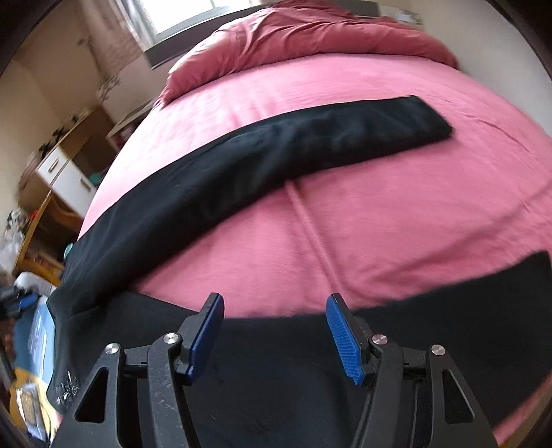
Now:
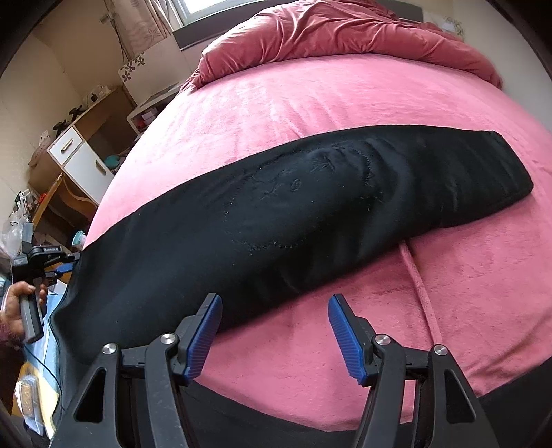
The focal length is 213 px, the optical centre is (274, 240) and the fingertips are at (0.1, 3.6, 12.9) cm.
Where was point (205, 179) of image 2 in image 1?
[165, 167]
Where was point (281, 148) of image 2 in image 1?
[218, 140]
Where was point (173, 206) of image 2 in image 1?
[144, 188]
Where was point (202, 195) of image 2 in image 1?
[162, 177]
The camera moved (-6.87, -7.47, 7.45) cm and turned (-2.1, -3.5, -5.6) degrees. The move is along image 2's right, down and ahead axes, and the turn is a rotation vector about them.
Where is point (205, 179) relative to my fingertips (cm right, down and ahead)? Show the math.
In image 1: (165, 167)
Lens distortion: too large to triangulate
Depth ≈ 24.4 cm
Right of the camera ≈ -8.5 cm
Down from the camera ≈ -7.5 cm
Offset = (right, down, depth) - fingertips = (-8.5, -7.5, 24.4) - (0.1, 3.6, 12.9) = (-8.6, -11.1, 11.5) cm
Would closing now pinch that exact spot? no
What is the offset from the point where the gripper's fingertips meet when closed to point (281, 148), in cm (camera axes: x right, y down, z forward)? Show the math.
In image 1: (218, 140)
Lens distortion: too large to triangulate
Depth ≈ 24.2 cm
Right of the camera ≈ 0.8 cm
Down from the camera ≈ -11.1 cm
Offset = (right, down, depth) - fingertips = (0.8, -11.1, 24.2) - (0.1, 3.6, 12.9) = (0.7, -14.7, 11.3) cm
Would closing now pinch that exact spot? no
